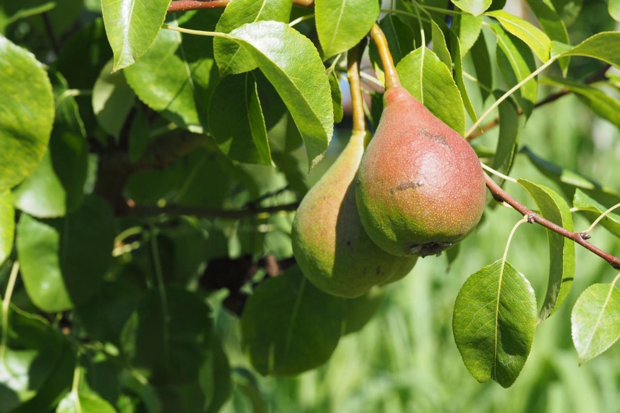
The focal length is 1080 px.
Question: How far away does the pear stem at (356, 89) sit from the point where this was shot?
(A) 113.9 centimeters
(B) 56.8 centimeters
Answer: B

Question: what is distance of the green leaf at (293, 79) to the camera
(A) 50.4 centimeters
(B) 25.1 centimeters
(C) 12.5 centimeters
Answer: A

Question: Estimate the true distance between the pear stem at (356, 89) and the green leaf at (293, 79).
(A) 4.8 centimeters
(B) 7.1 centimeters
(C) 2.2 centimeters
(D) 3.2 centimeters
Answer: B

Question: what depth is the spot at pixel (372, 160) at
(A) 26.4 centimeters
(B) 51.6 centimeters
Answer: B

